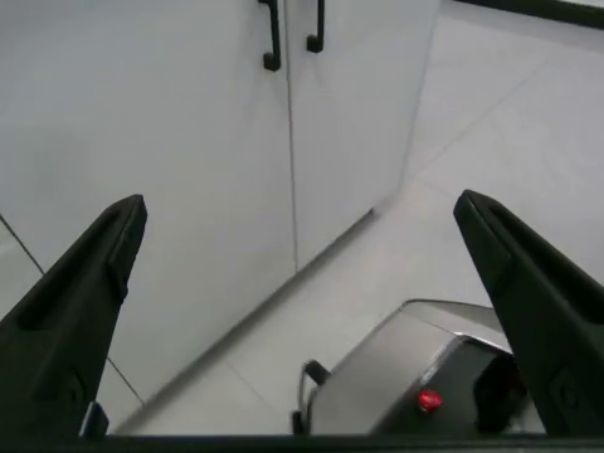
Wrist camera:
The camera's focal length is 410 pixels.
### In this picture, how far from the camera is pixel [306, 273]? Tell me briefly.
I'd say 1.009 meters.

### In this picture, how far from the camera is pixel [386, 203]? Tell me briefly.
I'd say 1.158 meters.

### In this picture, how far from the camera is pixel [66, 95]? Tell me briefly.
I'd say 0.372 meters.

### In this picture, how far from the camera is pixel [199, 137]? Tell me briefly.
I'd say 0.516 meters.

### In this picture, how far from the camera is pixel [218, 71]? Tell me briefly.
I'd say 0.491 meters.

